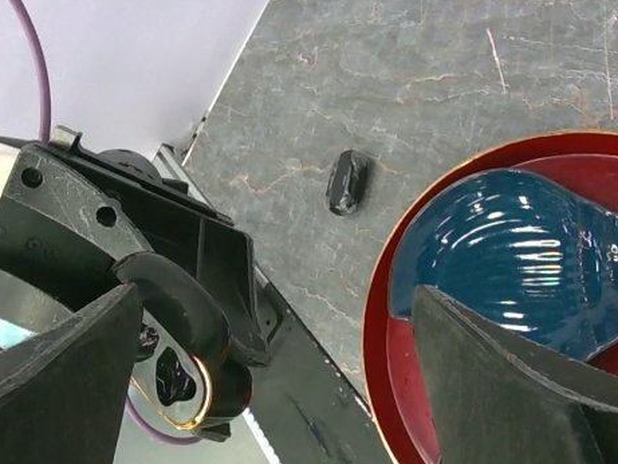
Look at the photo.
what is distance of the point at column 512, row 448 to the camera
I need it in centimeters.
Answer: 9
Which one is less deep in the scene, the point at column 594, row 10 or the point at column 236, row 27?
Answer: point at column 594, row 10
Which one's nearer, the point at column 117, row 113 or the point at column 279, row 208?
Answer: point at column 279, row 208
